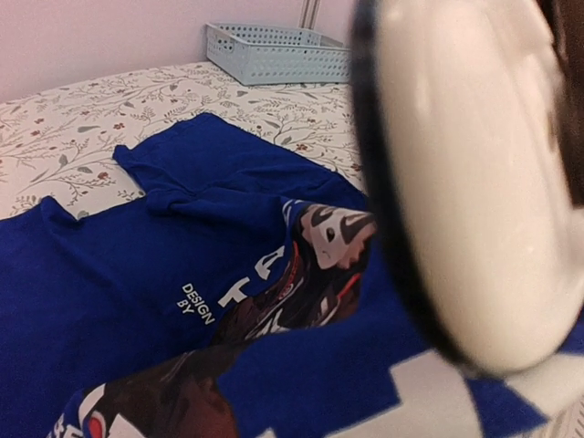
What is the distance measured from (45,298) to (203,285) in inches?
4.76

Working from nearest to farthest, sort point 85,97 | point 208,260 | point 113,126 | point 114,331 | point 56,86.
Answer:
1. point 114,331
2. point 208,260
3. point 113,126
4. point 85,97
5. point 56,86

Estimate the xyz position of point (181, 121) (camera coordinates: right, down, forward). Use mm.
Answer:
(-142, -122, 380)

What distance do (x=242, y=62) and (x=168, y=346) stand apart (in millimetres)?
476

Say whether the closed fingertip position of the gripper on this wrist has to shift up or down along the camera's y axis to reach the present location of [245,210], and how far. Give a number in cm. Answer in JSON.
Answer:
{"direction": "up", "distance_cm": 5.5}

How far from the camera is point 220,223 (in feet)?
0.804

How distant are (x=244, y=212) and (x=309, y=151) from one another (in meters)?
0.175

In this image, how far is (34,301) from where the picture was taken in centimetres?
16.5

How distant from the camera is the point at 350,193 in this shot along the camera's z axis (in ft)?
1.080

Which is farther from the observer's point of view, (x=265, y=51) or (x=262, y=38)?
(x=262, y=38)

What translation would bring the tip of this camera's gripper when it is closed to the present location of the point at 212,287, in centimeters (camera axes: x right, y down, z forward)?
(-5.5, 0.0, 11.9)

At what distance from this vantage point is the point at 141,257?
218mm

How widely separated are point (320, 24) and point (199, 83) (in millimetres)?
421

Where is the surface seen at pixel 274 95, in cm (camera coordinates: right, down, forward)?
(-2.5, -20.6, 50.9)

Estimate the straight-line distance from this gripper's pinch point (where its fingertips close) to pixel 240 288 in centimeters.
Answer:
11.9

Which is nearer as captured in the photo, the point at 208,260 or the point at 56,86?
the point at 208,260

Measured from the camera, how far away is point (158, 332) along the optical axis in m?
0.178

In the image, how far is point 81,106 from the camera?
1.253ft

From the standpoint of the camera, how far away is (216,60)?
57.6cm

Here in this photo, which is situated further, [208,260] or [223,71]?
[223,71]

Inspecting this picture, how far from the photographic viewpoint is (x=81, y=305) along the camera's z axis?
17.6cm

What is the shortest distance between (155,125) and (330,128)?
25.1cm

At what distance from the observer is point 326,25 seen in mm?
701

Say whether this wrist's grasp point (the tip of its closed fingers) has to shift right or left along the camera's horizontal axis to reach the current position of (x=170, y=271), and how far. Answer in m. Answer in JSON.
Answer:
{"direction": "left", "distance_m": 0.088}

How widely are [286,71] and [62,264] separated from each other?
0.494m

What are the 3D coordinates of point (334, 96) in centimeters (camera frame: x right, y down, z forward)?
(8.8, -22.9, 56.6)

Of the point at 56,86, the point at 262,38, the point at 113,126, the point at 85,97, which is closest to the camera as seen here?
the point at 113,126
